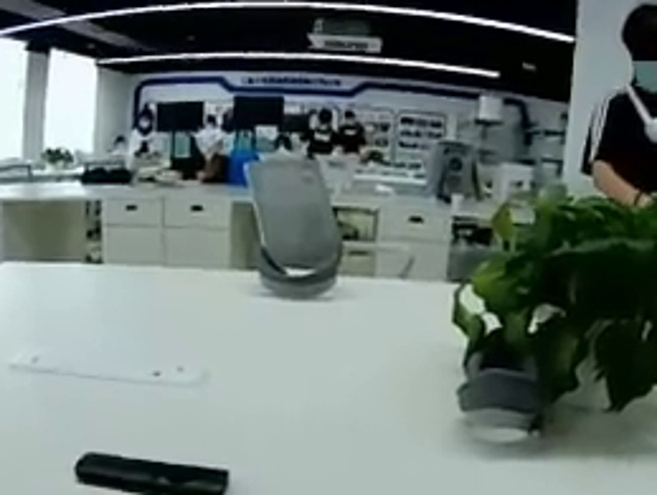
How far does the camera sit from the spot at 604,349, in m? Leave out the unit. 0.53
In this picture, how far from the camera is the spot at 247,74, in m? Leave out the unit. 5.54
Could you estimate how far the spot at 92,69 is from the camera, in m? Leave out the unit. 5.95
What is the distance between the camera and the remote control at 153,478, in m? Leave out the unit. 0.43
